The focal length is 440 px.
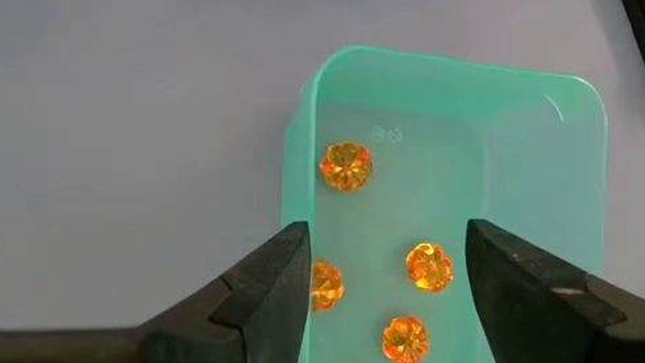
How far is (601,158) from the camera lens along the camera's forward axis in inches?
6.65

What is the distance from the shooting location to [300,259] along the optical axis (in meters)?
0.09

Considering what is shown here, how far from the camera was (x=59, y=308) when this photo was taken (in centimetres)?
16.9

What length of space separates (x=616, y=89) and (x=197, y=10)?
24.5 centimetres

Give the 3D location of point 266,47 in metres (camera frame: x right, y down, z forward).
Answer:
(-0.024, -0.059, 0.193)

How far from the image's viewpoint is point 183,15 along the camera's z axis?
0.18 metres

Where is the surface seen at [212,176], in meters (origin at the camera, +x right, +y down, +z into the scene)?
(-0.046, -0.002, 0.186)

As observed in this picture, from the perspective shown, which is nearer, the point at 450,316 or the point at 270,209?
the point at 270,209

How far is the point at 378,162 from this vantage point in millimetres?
207

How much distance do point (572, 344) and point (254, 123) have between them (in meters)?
0.15

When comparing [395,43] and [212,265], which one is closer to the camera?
[212,265]

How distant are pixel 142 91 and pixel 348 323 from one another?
5.29 inches

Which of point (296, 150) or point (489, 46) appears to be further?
point (489, 46)

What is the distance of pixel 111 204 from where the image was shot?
174 millimetres

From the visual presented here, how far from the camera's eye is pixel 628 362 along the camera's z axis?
0.05 m

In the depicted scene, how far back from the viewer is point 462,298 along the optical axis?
22.0 cm
